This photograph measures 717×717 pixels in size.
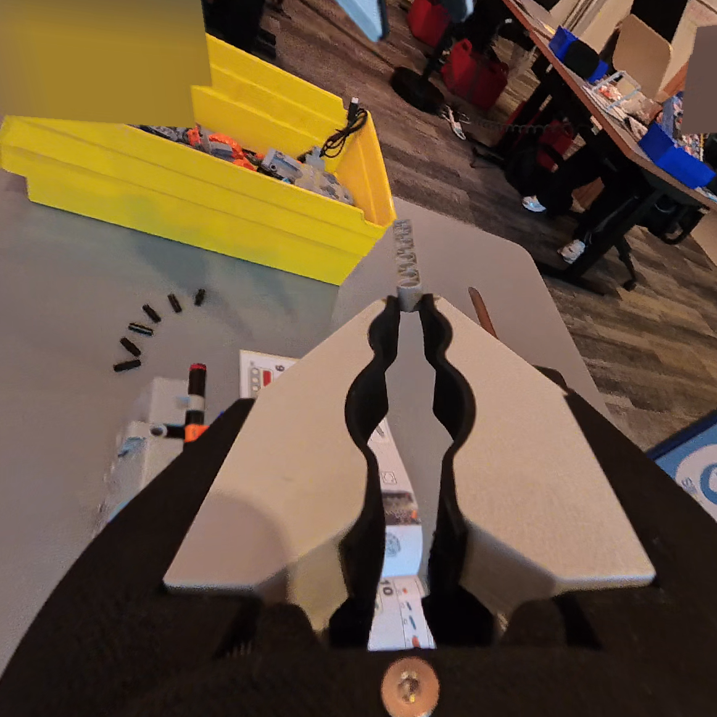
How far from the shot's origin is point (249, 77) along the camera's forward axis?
21.09 inches

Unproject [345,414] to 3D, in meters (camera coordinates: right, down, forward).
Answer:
(-0.001, 0.010, 0.092)

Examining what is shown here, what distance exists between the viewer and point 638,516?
68 millimetres

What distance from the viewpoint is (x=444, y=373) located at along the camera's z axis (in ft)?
0.337

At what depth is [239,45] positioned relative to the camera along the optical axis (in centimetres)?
150.0

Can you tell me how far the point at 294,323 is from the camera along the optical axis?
465 millimetres

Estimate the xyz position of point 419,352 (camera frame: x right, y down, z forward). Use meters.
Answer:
(0.070, -0.008, 0.518)

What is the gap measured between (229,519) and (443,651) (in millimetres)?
36

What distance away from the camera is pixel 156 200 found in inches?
16.52

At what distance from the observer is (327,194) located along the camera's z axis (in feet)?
1.544

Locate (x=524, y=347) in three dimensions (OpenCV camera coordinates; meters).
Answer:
(0.219, -0.015, 0.617)

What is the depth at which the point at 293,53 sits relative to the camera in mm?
2658

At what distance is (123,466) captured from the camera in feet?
0.775
